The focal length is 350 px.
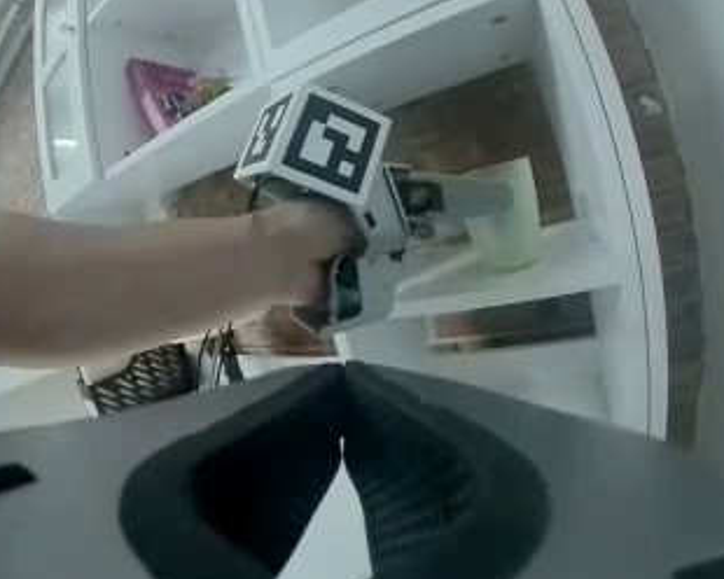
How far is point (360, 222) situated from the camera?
21.6 cm

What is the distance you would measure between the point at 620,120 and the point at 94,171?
2.327 ft

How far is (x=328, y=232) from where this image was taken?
0.729ft

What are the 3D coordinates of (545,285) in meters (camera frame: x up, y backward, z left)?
(-0.002, -0.273, -0.147)

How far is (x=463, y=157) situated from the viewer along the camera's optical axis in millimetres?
543

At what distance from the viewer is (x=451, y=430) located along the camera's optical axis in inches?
2.85

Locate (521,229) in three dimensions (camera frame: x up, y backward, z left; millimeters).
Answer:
(48, -296, -142)

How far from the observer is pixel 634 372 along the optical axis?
0.27 meters

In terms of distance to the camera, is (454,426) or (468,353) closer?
(454,426)

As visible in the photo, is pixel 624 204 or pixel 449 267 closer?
pixel 624 204

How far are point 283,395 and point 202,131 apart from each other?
0.43 meters

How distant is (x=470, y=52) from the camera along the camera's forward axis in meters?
0.32

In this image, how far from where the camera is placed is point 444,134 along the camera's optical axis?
54.1 centimetres

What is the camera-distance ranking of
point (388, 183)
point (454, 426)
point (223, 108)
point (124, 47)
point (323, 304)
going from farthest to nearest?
point (124, 47) > point (223, 108) > point (323, 304) > point (388, 183) > point (454, 426)

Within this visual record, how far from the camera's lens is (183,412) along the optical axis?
0.253 feet

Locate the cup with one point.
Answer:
(507, 215)

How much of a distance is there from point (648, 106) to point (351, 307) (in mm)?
536

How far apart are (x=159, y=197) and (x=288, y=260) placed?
795 mm
